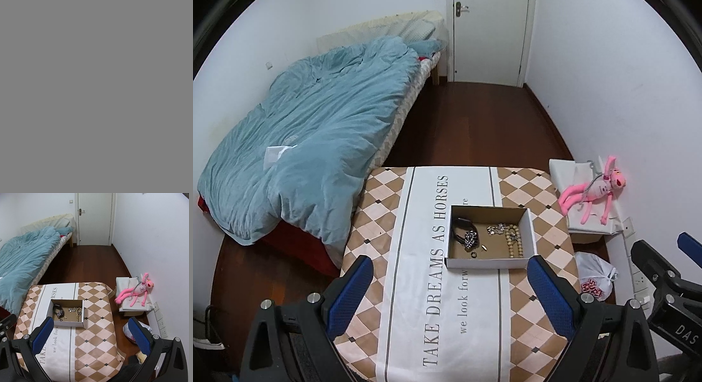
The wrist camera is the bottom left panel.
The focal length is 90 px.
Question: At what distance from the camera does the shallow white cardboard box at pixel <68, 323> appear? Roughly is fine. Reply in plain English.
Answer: Measured from the camera, the shallow white cardboard box at pixel <68, 323> is 36 centimetres away.

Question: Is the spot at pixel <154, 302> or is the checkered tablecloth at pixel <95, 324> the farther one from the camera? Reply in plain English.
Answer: For the spot at pixel <154, 302> versus the checkered tablecloth at pixel <95, 324>, the deeper object is the spot at pixel <154, 302>.

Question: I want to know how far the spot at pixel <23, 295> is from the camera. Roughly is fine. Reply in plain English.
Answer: The distance from the camera to the spot at pixel <23, 295> is 47 centimetres.

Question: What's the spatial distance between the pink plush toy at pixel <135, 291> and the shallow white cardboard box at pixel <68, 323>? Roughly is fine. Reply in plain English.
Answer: The segment joining the pink plush toy at pixel <135, 291> and the shallow white cardboard box at pixel <68, 323> has a length of 73 centimetres.

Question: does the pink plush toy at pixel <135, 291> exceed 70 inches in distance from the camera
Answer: No

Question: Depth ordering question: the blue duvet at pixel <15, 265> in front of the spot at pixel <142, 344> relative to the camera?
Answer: No

